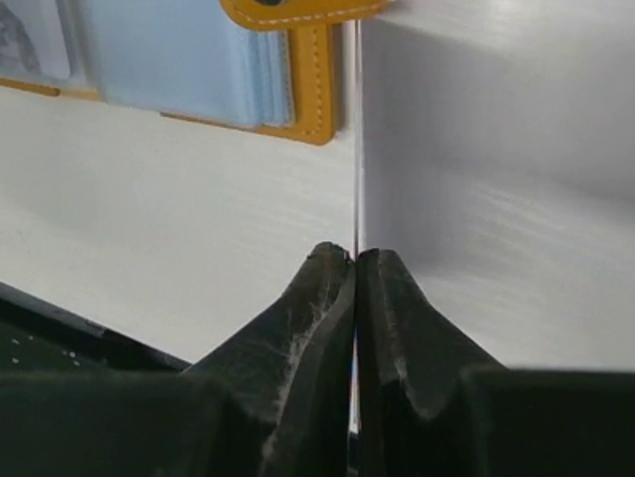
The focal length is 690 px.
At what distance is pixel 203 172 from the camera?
0.736ft

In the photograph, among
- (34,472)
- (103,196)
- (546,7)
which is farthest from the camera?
(103,196)

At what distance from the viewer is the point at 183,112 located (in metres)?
0.202

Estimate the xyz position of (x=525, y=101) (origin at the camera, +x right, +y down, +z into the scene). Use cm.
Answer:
(5.1, -3.3, 16.2)

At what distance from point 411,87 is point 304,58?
29 millimetres

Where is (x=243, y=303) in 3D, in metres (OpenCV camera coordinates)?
(-0.025, 0.022, 0.249)

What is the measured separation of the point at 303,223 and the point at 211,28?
0.066 metres

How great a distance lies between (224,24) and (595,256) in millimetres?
114

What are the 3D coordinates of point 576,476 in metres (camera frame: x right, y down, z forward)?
(0.012, 0.011, 0.031)

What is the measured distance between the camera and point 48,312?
0.321m

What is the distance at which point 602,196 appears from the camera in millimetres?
166

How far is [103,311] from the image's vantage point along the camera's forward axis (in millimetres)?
292

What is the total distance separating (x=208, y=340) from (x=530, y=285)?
0.130 m

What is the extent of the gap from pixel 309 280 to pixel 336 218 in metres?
0.092

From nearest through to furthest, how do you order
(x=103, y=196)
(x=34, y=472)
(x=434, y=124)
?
1. (x=34, y=472)
2. (x=434, y=124)
3. (x=103, y=196)

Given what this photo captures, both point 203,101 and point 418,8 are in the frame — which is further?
point 203,101

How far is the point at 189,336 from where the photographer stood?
274 mm

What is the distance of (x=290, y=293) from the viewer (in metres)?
0.112

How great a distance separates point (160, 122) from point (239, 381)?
0.159 meters

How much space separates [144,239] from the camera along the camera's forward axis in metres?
0.255

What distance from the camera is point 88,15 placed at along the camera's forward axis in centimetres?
20.0

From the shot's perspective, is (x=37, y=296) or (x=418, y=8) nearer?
(x=418, y=8)

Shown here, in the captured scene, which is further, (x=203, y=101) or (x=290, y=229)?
(x=290, y=229)
